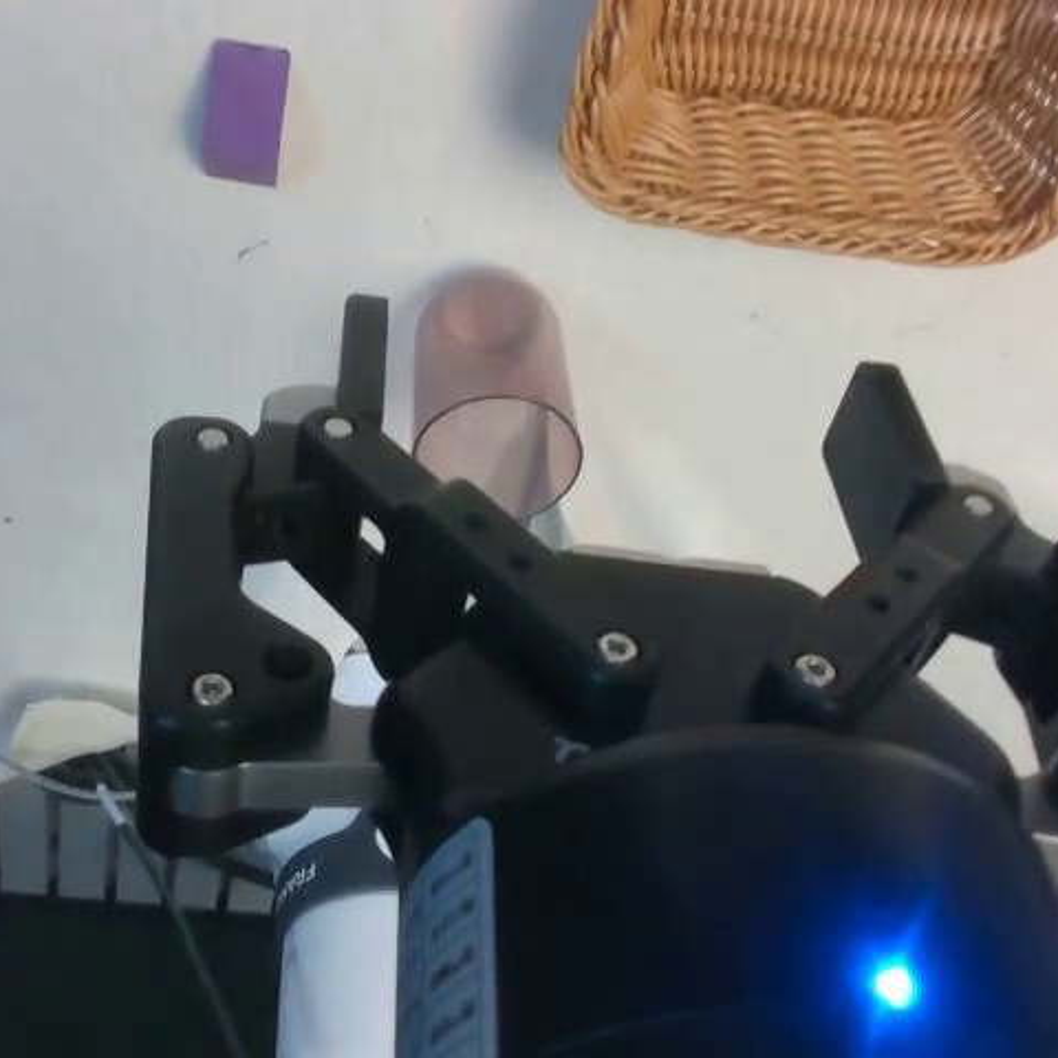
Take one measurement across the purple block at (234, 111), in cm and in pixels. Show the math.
Real size ≈ 2.9 cm
Opposite edges: (207, 108), (283, 117)
Size in the image = sqrt((283 - 207)^2 + (117 - 108)^2) = 77 px
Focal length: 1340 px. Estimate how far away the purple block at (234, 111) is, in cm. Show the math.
Depth = focal length * real size / size in the image = 1340 * 2.9 / 77 = 50.5 cm
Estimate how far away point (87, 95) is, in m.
0.527
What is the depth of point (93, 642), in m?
0.759
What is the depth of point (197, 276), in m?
0.586
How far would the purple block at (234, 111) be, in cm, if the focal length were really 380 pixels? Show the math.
Depth = focal length * real size / size in the image = 380 * 2.9 / 77 = 14.3 cm
